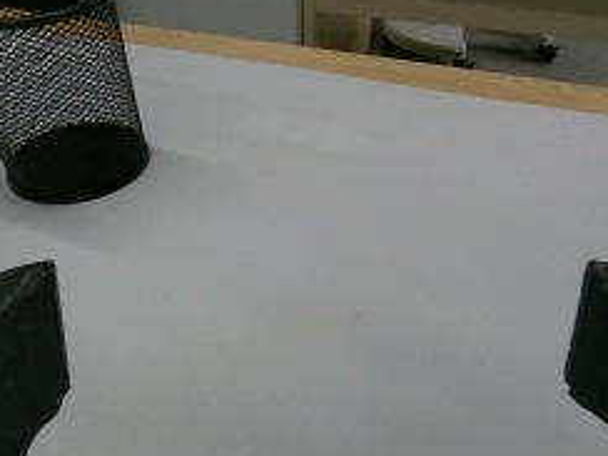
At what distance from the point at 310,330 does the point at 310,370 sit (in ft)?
0.06

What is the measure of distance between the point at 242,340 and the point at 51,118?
0.14 metres

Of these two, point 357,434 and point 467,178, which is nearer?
point 357,434

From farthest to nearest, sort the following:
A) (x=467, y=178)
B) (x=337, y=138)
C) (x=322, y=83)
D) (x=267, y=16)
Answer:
1. (x=267, y=16)
2. (x=322, y=83)
3. (x=337, y=138)
4. (x=467, y=178)

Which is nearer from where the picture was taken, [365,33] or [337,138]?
[337,138]

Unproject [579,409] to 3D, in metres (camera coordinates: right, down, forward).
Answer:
(0.094, 0.063, 0.190)

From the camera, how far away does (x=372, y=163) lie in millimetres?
315

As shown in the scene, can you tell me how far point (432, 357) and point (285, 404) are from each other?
0.193 ft

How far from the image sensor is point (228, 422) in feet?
0.60

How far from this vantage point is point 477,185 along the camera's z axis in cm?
29.6

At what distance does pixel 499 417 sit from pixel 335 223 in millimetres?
120

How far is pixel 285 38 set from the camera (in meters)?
1.53

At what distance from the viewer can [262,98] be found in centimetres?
38.3

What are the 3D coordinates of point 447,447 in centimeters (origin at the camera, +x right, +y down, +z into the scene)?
(4.7, 7.2, 17.8)

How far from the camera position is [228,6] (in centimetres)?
154.3

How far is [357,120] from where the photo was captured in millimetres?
355

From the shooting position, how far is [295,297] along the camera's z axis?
0.757 ft
